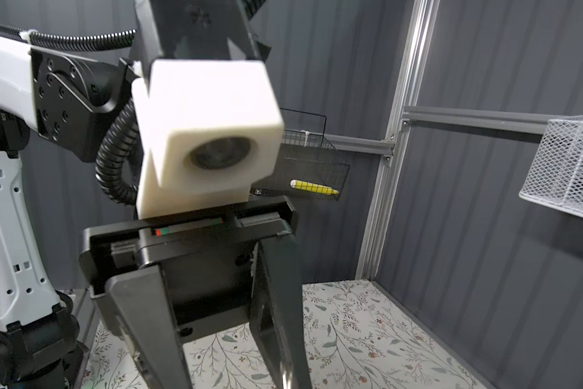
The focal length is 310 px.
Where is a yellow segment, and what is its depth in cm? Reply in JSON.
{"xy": [297, 185], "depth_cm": 64.0}
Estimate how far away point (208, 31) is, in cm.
8.0
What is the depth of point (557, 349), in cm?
52.5
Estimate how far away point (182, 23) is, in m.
0.08
